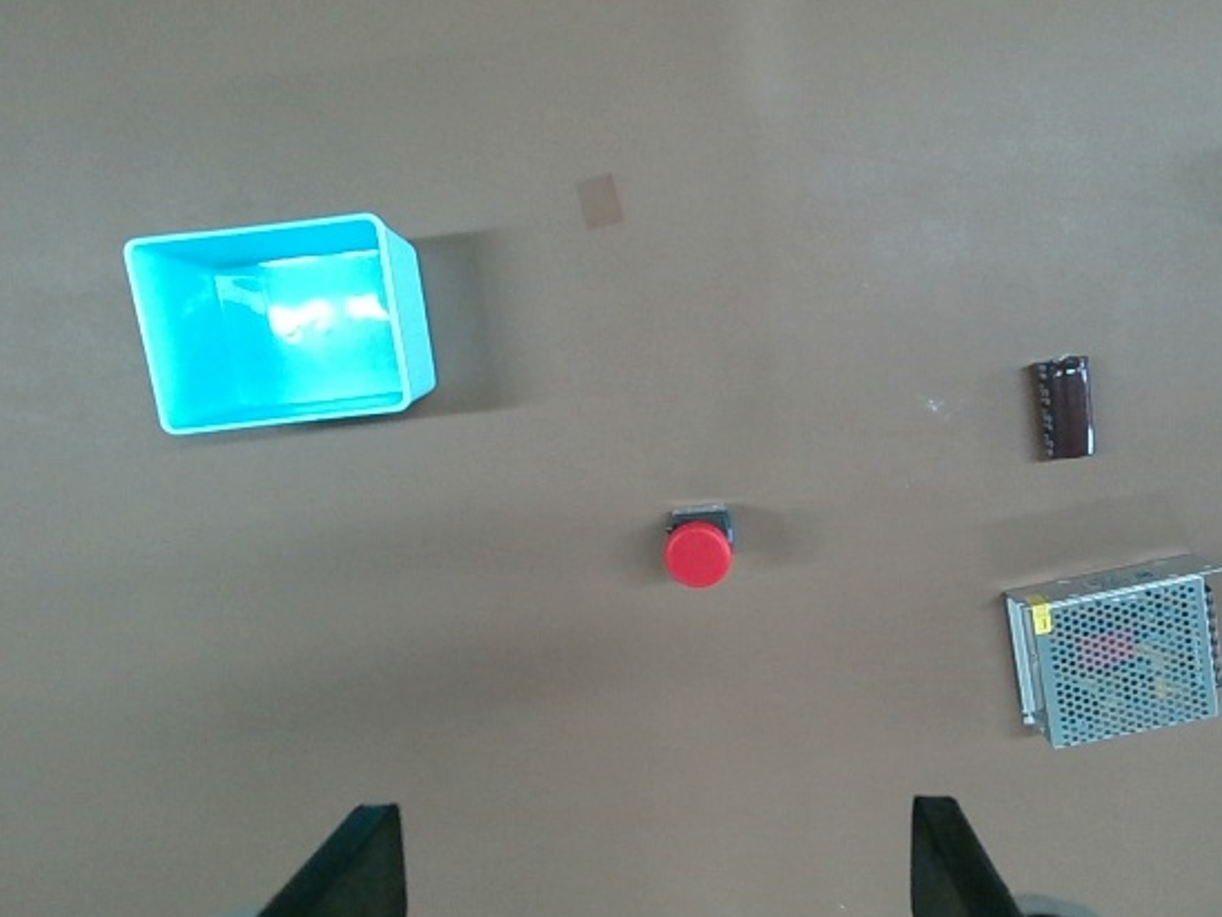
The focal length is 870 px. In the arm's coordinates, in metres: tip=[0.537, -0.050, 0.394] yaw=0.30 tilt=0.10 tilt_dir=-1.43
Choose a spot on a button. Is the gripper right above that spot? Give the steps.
Button: at (704, 555)
Spot straight below the gripper: (711, 476)
Offset right in the picture ≈ -0.003 m
Offset up in the picture ≈ -0.034 m
Picture right, in the arm's axes = (cos(yaw), sin(yaw)) = (cos(0.30), sin(0.30)) = (0.955, 0.296)
Picture up, in the arm's axes = (-sin(yaw), cos(yaw)) = (-0.296, 0.955)
Move = offset right × picture right + offset up × picture up = -0.003 × (0.955, 0.296) + (-0.034) × (-0.296, 0.955) = (0.007, -0.033) m
Target = tip + move = (0.537, -0.050) + (0.007, -0.033) = (0.544, -0.083) m
Length of the move = √(0.007² + (-0.033)²) = 0.034 m
Lined up (within 0.02 m)? 0.034 ≥ 0.02, so no
